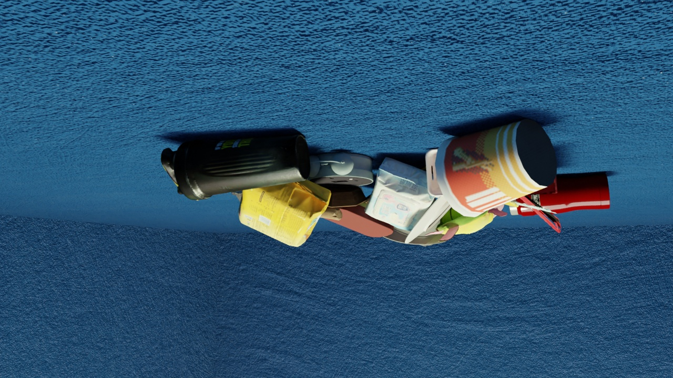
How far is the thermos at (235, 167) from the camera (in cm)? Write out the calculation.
Opposite edges: (167, 172), (308, 146)
Physical span across the view ≈ 22.3 cm
Span in the image = √((308 − 167)² + (172 − 146)²) = 143 px
Focal length ≈ 480 px
Depth = focal length × physical span ÷ span in the image = 480 × 22.3 ÷ 143 = 74.9 cm
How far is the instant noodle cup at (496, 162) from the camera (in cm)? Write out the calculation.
Opposite edges: (437, 182), (555, 152)
Physical span across the view ≈ 17.1 cm
Span in the image = √((555 − 437)² + (182 − 152)²) = 122 px
Depth = focal length × physical span ÷ span in the image = 480 × 17.1 ÷ 122 = 67.3 cm
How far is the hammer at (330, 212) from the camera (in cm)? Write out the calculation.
Opposite edges: (233, 194), (342, 215)
Physical span across the view ≈ 23.7 cm
Span in the image = √((342 − 233)² + (215 − 194)²) = 111 px
Depth = focal length × physical span ÷ span in the image = 480 × 23.7 ÷ 111 = 102.5 cm
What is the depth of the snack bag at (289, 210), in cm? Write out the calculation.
Opposite edges: (237, 194), (330, 193)
Physical span across the view ≈ 17.3 cm
Span in the image = √((330 − 237)² + (194 − 193)²) = 93 px
Depth = focal length × physical span ÷ span in the image = 480 × 17.3 ÷ 93 = 89.3 cm
